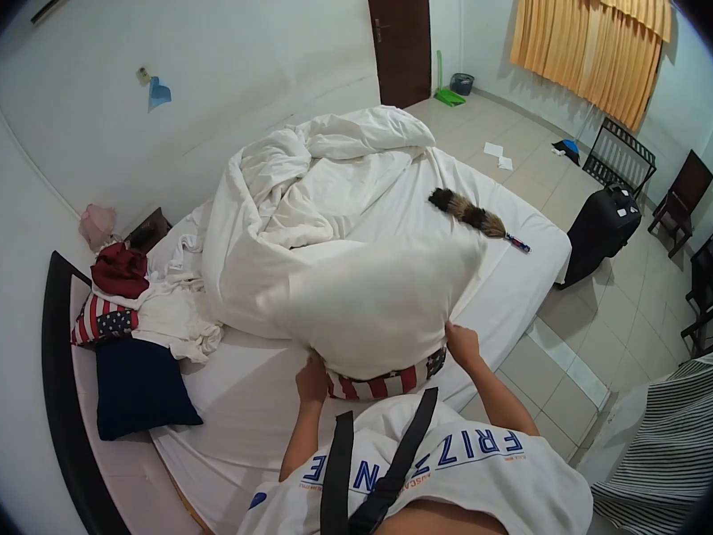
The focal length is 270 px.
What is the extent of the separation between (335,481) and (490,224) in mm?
1003

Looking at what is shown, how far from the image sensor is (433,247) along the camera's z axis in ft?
1.54

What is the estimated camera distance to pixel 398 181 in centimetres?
119.1

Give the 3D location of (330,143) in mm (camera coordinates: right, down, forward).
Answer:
(-118, -580, 1186)

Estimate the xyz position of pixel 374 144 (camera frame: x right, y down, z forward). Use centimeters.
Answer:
(8.2, -55.3, 114.0)

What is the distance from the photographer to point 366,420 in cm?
37.4

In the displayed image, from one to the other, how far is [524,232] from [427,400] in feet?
2.88

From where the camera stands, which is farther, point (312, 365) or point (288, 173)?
point (288, 173)

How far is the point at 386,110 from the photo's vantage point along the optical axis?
115.1cm

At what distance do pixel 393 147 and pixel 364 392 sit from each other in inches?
40.20

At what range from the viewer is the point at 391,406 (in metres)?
0.40

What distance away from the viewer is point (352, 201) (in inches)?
41.56

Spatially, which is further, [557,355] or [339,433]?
[557,355]

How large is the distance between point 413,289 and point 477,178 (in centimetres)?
92.8

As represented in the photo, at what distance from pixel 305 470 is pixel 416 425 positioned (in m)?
0.16

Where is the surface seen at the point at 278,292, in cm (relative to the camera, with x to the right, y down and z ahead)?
(-13.9, 4.5, 47.3)

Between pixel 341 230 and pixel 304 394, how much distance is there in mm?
634

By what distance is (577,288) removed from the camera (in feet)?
4.67

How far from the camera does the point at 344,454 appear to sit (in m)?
0.25

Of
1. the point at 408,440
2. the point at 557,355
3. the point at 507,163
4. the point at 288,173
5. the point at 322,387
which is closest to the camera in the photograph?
the point at 408,440

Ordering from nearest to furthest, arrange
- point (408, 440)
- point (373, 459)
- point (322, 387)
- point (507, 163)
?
point (373, 459) < point (408, 440) < point (322, 387) < point (507, 163)

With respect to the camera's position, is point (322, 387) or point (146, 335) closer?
point (322, 387)

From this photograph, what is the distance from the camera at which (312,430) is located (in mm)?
464
